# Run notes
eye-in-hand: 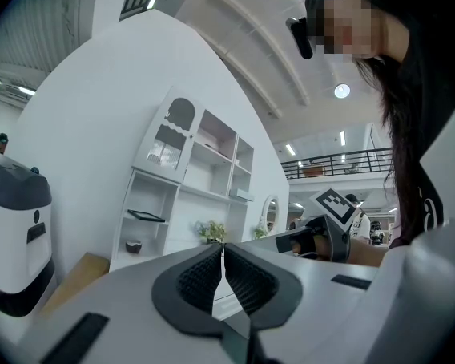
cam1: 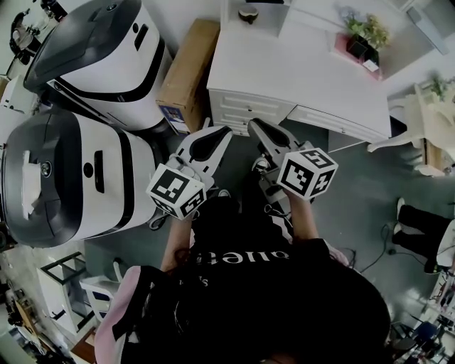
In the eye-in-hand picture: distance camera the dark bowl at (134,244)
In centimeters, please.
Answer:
54.9 cm
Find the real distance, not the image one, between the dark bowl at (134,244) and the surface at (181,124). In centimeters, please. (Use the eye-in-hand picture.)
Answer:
83.4 cm
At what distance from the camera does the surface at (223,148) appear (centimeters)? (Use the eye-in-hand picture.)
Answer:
122.4 cm
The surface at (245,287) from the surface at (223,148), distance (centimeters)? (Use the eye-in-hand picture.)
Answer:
122.7 cm
